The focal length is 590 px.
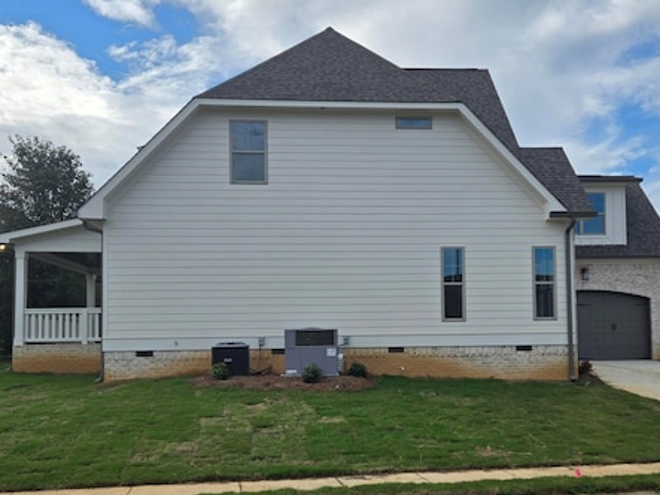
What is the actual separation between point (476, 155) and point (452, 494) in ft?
32.0

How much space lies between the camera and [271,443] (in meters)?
8.04

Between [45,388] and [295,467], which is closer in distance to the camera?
[295,467]

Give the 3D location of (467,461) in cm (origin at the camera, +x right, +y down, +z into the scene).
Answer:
(170, 265, 745)

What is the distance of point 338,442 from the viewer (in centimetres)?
810

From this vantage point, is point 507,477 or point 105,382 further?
point 105,382

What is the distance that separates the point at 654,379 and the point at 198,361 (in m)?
10.9

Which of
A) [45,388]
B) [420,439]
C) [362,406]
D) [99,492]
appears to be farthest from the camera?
[45,388]

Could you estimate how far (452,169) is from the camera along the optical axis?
14.5m

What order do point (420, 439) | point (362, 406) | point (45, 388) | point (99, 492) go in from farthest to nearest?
point (45, 388) > point (362, 406) > point (420, 439) > point (99, 492)

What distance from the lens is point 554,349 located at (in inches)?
570

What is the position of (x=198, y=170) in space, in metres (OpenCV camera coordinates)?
(-3.09, -1.81, 13.82)

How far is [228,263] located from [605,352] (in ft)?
40.6

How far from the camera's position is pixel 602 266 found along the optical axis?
61.5 feet

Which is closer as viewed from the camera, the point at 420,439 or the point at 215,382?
the point at 420,439

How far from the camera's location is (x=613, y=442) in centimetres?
860

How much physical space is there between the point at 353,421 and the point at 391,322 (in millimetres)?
5011

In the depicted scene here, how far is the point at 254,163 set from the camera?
46.1 ft

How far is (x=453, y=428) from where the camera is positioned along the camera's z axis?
9056 mm

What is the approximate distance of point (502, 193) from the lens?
14.5 m

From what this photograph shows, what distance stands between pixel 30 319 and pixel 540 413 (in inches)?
489

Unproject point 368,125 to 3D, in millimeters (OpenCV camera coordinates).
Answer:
(934, -2958, 14424)

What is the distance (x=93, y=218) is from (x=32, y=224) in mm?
9713
